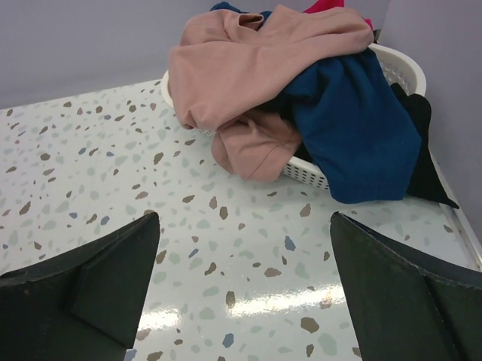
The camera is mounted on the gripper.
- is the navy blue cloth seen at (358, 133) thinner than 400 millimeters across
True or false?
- true
